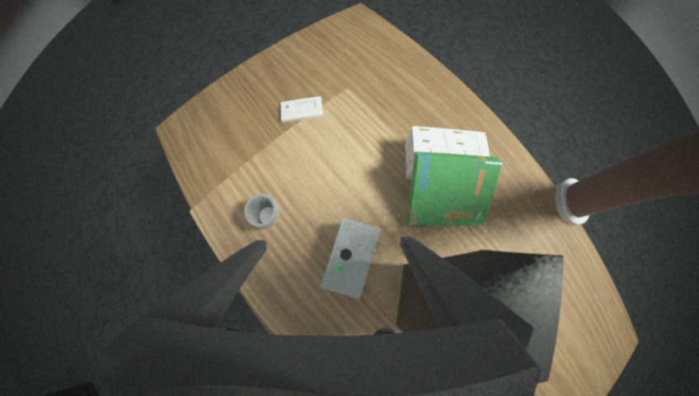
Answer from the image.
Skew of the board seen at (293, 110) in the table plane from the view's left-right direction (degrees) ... 8
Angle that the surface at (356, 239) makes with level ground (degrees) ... 0
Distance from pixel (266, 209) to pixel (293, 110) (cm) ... 17.5
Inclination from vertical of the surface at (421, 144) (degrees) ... 90
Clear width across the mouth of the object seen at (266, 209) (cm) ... 3.9
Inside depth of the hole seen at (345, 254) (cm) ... 2.7
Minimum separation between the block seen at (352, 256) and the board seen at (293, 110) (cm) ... 18.7
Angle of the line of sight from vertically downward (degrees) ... 15
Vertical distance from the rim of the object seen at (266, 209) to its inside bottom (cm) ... 4.0
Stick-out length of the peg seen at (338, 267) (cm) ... 6.0
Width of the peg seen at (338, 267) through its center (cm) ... 0.6
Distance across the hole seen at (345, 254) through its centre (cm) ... 1.6
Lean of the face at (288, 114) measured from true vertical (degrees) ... 89
